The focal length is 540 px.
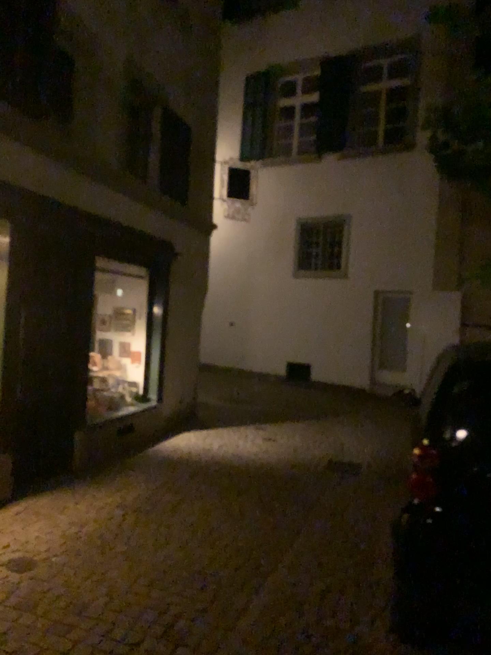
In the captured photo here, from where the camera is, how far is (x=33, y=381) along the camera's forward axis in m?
4.51

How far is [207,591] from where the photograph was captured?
3.17 meters

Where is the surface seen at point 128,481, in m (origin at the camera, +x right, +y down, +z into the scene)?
(-1.06, 1.46, 4.91)

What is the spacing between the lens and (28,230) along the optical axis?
4297mm

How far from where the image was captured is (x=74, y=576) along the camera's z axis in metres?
3.17

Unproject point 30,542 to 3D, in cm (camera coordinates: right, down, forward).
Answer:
(-140, 146, 353)

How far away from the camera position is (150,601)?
301cm

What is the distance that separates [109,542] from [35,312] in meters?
1.98

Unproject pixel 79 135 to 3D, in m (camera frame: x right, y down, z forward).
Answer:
(-1.46, -1.63, 4.74)

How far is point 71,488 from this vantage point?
15.0ft

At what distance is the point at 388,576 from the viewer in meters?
3.51

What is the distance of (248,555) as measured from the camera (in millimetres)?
3676

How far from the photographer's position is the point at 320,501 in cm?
482

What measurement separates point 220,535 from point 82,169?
10.8ft

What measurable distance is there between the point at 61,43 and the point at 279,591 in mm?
4367
